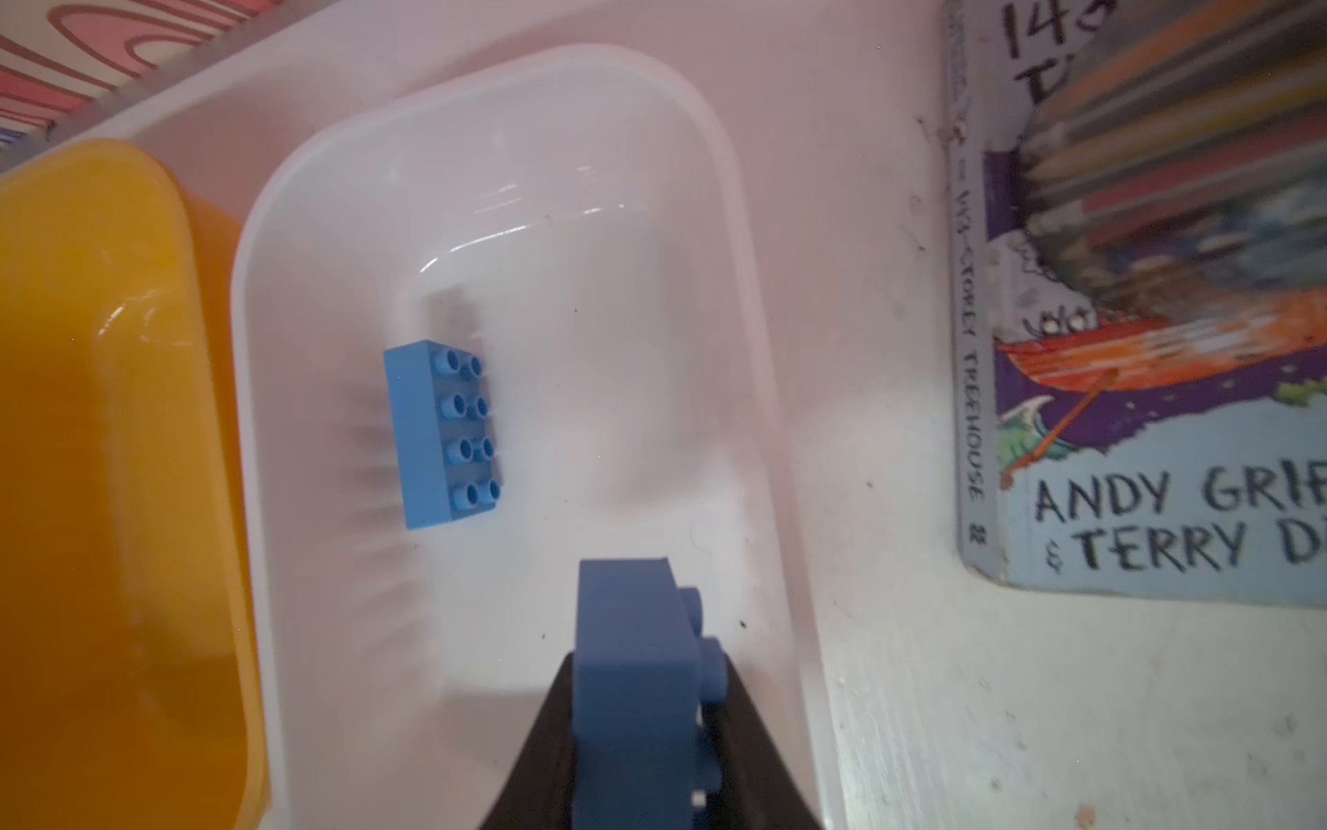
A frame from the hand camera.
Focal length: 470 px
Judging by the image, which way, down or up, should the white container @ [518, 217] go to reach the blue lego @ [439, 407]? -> down
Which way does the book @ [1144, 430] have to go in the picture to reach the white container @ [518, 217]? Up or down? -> up
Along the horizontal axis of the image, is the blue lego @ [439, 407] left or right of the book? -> left
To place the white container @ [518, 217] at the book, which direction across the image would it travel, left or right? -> right
